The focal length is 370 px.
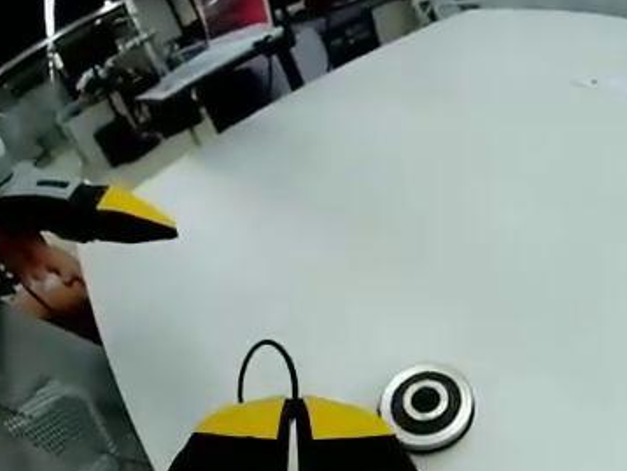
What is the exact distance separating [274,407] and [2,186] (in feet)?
0.702

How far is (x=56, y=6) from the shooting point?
3382 mm

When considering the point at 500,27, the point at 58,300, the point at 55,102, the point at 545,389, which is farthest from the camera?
the point at 55,102

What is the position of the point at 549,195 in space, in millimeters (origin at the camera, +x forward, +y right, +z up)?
(242, 181, 28)

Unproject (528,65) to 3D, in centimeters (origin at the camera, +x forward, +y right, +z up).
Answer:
(45.1, 33.1, 25.0)

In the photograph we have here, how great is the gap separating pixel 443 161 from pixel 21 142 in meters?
5.585

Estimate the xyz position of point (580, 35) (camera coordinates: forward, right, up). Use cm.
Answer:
(51.8, 54.6, 38.5)

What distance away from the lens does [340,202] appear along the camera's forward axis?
0.322m

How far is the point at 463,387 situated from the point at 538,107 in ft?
1.138

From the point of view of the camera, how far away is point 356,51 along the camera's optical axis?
2.063 metres

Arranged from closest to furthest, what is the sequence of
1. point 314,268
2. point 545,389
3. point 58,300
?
point 545,389
point 314,268
point 58,300

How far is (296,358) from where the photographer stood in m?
0.210

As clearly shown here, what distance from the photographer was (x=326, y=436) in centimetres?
8.2

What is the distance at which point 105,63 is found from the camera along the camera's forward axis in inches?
118.13

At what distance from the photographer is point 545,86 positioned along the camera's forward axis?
381mm

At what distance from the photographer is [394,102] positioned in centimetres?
46.5

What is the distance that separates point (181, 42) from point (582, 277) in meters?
5.887

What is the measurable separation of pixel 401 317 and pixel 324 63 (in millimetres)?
2101

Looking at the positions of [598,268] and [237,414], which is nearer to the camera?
[237,414]

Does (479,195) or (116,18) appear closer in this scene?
(479,195)

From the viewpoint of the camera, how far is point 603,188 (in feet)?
0.738

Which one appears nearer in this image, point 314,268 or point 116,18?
point 314,268

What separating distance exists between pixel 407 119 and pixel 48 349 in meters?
0.427
